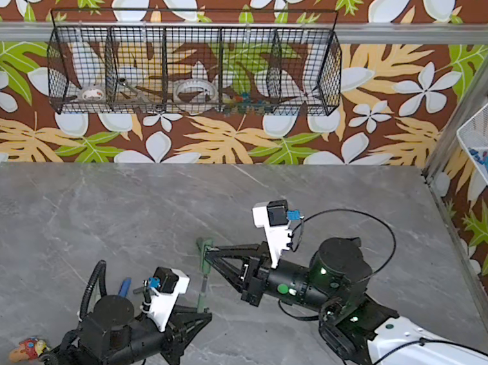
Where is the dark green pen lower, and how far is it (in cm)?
(198, 309), 77.4 cm
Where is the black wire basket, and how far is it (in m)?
(133, 62), 1.014 m
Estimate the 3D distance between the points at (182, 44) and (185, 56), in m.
0.029
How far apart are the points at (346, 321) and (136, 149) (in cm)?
74.8
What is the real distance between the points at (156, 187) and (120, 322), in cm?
61.1
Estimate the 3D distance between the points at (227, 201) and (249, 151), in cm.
15.3
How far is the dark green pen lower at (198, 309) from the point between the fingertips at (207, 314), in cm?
3.2
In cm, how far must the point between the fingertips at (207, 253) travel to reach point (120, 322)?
17.5
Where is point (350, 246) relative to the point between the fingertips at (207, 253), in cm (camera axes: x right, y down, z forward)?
18.1, -1.8, -11.1
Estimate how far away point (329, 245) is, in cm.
61.9
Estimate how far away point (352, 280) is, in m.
0.584
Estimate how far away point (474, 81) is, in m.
1.049
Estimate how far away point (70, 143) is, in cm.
120.7
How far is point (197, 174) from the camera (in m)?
1.226
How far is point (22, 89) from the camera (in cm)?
107.9
